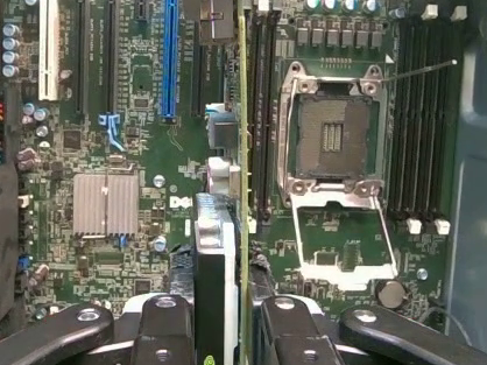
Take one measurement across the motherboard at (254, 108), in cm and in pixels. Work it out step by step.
True span ≈ 30.5 cm
Endpoints: (24, 109), (457, 108)
Apparent span = √((457 - 24)² + (109 - 108)²) = 433 px
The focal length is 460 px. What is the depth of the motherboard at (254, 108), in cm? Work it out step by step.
Depth = focal length · true span / apparent span = 460 · 30.5 / 433 = 32.4 cm
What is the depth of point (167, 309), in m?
0.105
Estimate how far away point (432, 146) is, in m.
0.328
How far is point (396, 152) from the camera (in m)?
0.325
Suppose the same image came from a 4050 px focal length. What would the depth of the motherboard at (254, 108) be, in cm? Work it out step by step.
Depth = focal length · true span / apparent span = 4050 · 30.5 / 433 = 285.3 cm
